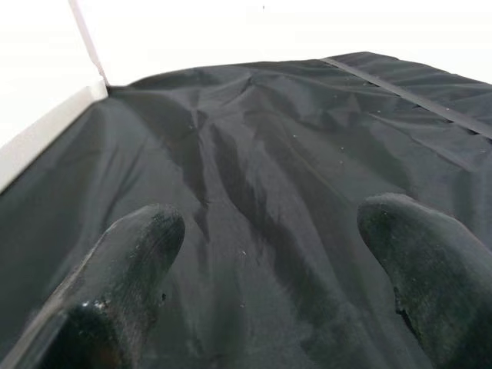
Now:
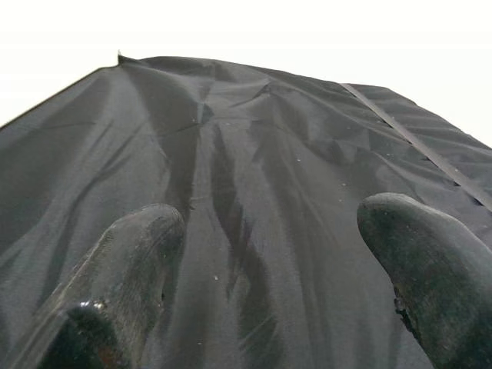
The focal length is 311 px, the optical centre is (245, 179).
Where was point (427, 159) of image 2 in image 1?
[418, 106]
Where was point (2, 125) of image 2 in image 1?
[22, 172]
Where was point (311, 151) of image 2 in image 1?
[305, 125]
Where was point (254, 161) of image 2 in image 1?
[254, 147]
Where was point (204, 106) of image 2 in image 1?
[197, 111]
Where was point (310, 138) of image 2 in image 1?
[302, 115]
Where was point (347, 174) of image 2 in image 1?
[343, 138]
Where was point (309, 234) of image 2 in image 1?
[318, 196]
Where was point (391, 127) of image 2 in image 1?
[378, 86]
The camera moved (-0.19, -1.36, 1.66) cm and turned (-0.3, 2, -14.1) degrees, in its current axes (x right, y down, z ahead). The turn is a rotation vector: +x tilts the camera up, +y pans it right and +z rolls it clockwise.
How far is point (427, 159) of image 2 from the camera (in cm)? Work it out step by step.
In image 1: (418, 106)
Lens distortion: small
Corrected for the turn = (418, 106) rotated by (0.3, -2, 14.1) degrees = (417, 148)
Parallax in y = 148 − 159 = -11 px
Pixels from centre = 148 − 179 = -31 px
Depth = (focal length × move down − pixels from centre × move ahead) ÷ parallax = (311 × (-1.36) − (-31) × 1.66) ÷ (-11) = (-422.96 − (-51.46)) ÷ (-11) = -371.5 ÷ (-11) = 33.8 cm
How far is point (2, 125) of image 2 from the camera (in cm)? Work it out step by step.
In image 1: (22, 172)
Lens distortion: small
Corrected for the turn = (22, 172) rotated by (0.3, -2, 14.1) degrees = (14, 113)
Parallax in x = 14 − 2 = 12 px
Pixels from centre = 14 − 245 = -231 px
Depth = (focal length × move right − pixels from centre × move ahead) ÷ parallax = (311 × (-0.19) − (-231) × 1.66) ÷ 12 = (-59.09 − (-383.46)) ÷ 12 = 324.37 ÷ 12 = 27.0 cm
